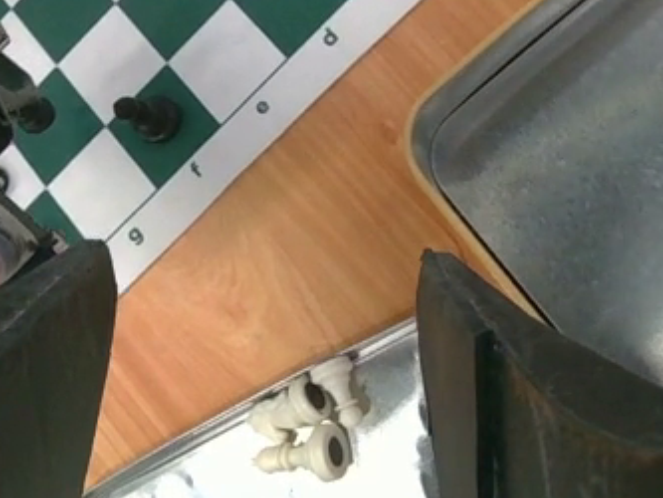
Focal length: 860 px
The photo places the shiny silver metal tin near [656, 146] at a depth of 29.4 centimetres.
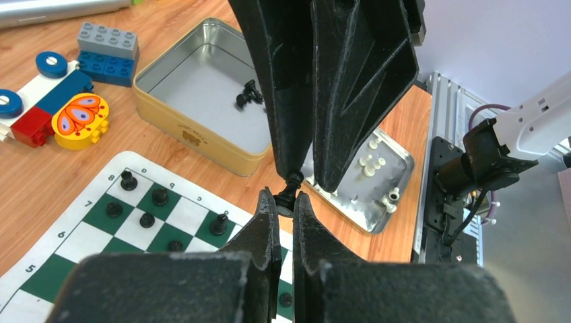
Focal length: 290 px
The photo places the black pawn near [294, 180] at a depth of 15.1 centimetres.
